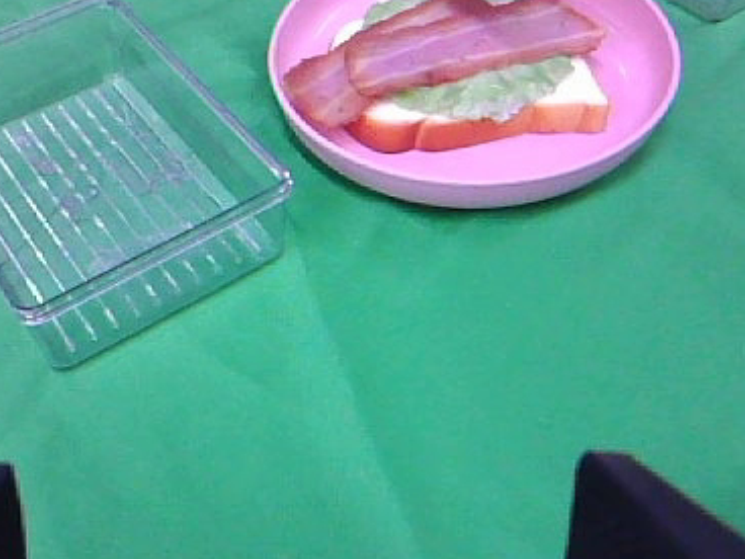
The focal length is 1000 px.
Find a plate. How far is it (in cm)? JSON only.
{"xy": [519, 169], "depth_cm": 50.0}
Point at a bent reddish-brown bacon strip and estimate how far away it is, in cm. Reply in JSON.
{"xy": [535, 27], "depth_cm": 52.7}
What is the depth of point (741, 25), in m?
0.57
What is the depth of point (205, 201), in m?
0.50
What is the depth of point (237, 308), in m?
0.46
